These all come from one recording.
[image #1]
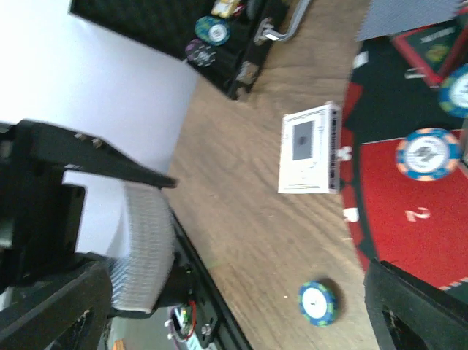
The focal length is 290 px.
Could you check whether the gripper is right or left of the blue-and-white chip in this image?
Left
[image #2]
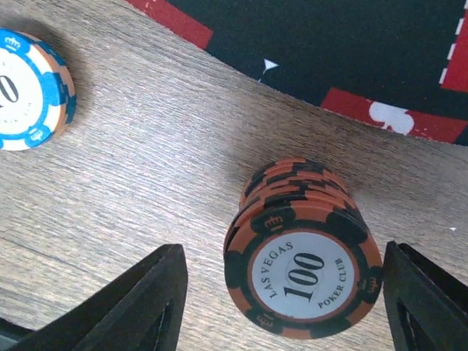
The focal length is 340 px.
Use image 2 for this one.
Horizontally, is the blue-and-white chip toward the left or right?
Left
